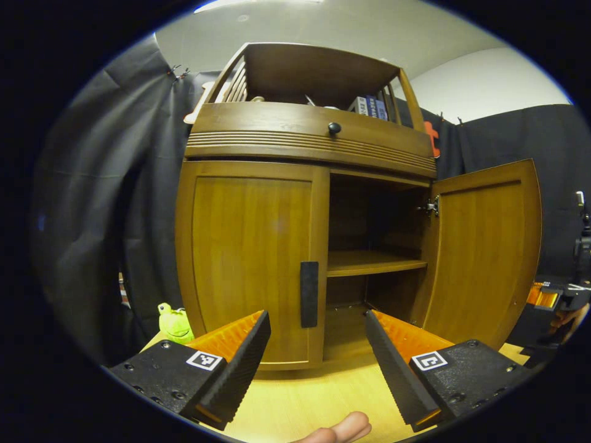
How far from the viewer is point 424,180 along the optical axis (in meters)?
0.37

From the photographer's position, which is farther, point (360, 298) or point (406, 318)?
point (360, 298)

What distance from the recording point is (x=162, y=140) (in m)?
0.61

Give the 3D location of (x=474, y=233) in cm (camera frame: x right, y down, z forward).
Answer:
(33.3, 2.5, 25.4)

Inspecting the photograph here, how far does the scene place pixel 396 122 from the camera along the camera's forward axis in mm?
517

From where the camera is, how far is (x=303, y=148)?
32.5cm

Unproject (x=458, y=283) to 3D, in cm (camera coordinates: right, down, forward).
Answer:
(32.7, 14.4, 27.8)

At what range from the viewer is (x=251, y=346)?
9.8cm

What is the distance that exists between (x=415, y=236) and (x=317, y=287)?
0.30 meters

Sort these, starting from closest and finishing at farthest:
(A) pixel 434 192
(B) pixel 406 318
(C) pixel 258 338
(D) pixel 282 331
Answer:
1. (C) pixel 258 338
2. (D) pixel 282 331
3. (A) pixel 434 192
4. (B) pixel 406 318

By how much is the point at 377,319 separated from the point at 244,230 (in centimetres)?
24.9

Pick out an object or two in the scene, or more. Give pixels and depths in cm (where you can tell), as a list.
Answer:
- shoe cabinet (307, 138): 32.7 cm
- shelf (375, 263)
- table (307, 400)

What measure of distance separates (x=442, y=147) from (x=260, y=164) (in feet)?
3.51

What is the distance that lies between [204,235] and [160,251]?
52.1 cm

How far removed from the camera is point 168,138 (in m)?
0.62

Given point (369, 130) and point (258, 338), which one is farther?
point (369, 130)

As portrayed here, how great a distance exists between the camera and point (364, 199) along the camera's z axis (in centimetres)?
67.2

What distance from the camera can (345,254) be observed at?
21.36 inches
